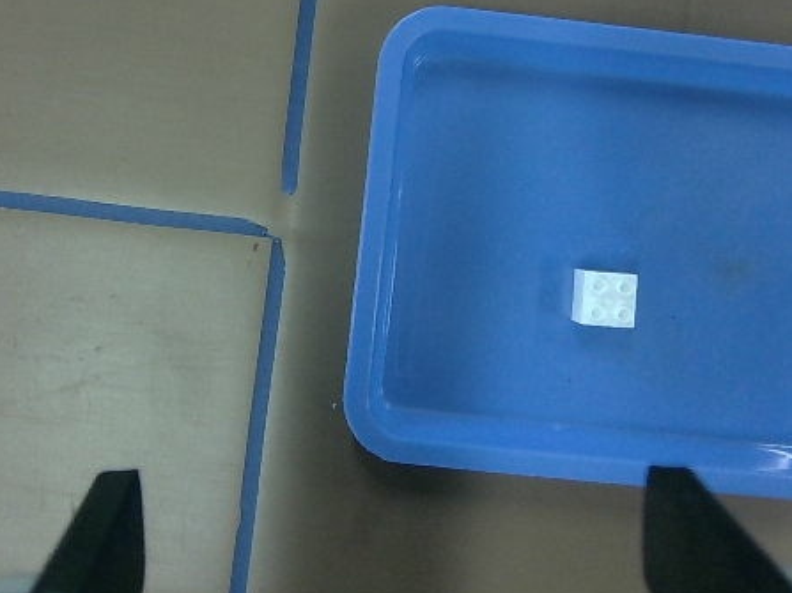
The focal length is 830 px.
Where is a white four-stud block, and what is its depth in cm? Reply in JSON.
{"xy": [603, 294], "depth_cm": 47.7}
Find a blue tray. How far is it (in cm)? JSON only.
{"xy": [713, 169], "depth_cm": 50.1}
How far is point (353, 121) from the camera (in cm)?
49.0
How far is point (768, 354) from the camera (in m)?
0.495
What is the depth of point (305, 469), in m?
0.491
